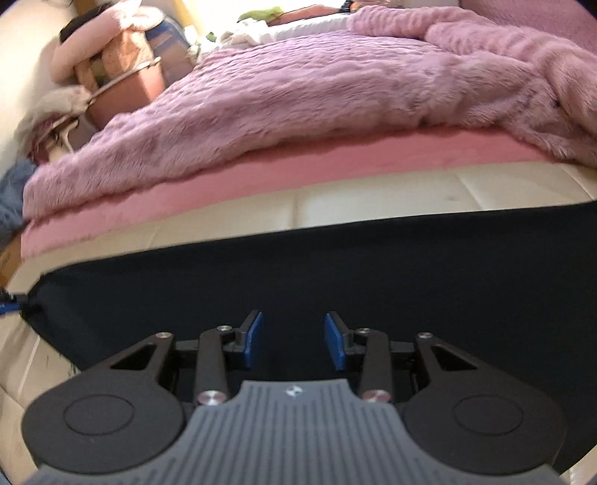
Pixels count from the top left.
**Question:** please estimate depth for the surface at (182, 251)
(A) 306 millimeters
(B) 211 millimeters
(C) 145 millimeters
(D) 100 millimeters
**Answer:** (A) 306 millimeters

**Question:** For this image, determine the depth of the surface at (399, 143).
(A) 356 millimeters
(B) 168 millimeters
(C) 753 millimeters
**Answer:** (A) 356 millimeters

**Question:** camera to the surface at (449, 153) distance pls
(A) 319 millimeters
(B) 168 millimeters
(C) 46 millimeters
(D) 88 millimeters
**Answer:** (A) 319 millimeters

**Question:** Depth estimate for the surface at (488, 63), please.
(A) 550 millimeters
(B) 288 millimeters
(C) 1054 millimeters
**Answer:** (B) 288 millimeters

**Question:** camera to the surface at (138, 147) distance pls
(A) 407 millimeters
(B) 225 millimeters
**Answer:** (A) 407 millimeters

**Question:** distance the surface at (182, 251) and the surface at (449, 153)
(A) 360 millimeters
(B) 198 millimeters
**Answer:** (A) 360 millimeters

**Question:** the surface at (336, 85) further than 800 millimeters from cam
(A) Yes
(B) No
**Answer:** (B) No

